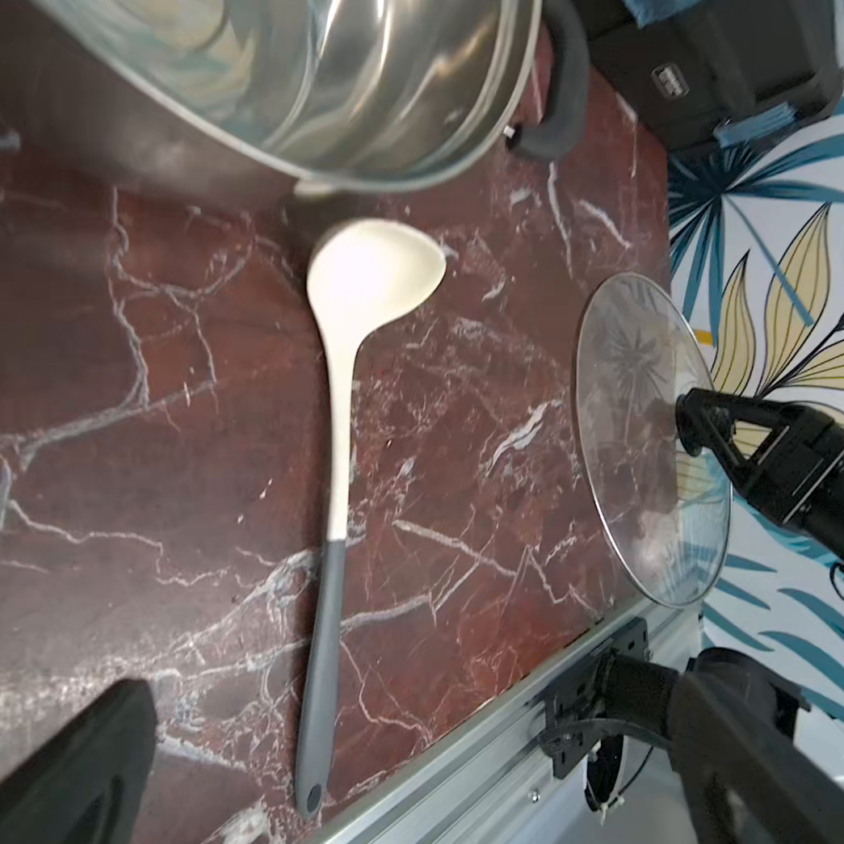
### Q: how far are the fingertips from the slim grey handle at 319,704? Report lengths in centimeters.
My estimate: 21.5 centimeters.

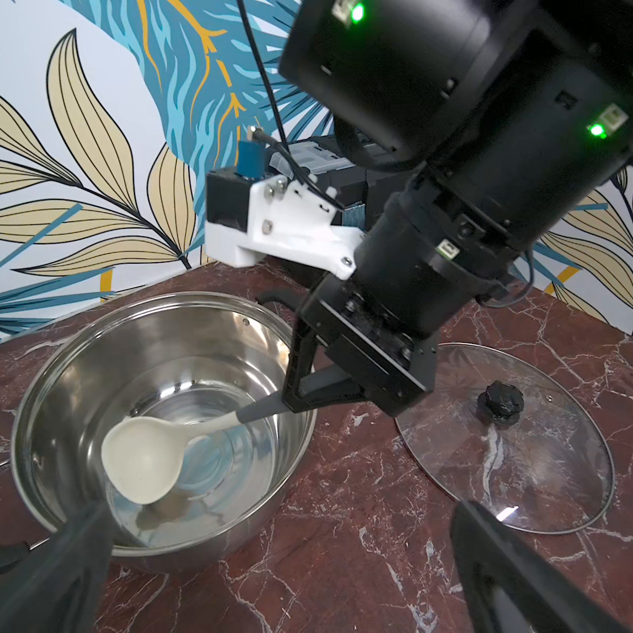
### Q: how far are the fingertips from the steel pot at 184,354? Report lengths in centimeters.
My estimate: 36.5 centimeters.

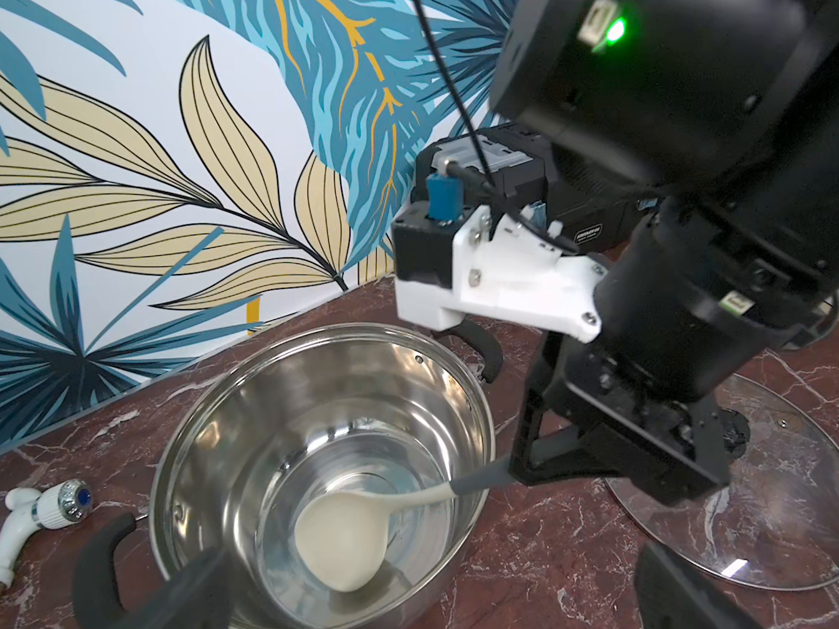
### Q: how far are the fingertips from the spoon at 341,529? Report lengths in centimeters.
My estimate: 27.8 centimeters.

